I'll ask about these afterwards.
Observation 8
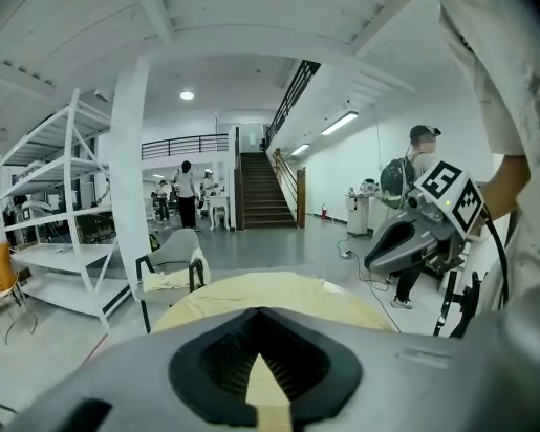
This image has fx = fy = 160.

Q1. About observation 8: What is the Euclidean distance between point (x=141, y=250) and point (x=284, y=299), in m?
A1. 1.612

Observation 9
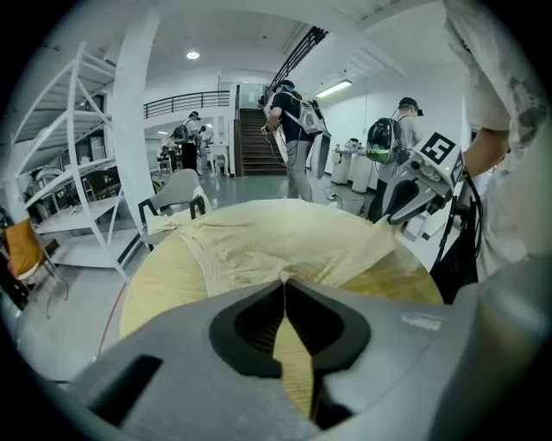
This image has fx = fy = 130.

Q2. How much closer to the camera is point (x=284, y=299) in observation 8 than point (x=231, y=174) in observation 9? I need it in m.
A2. 2.547

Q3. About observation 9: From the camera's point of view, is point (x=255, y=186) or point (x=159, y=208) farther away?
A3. point (x=255, y=186)

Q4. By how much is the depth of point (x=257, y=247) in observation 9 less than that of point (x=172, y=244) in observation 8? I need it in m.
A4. 0.918

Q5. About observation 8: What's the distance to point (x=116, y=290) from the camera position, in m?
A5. 1.085

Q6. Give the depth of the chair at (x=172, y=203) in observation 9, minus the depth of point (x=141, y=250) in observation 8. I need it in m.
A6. -0.384

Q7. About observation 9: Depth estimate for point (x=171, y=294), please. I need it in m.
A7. 0.134

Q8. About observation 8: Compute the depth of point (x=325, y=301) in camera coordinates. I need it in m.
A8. 0.411

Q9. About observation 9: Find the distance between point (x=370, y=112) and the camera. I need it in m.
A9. 2.138

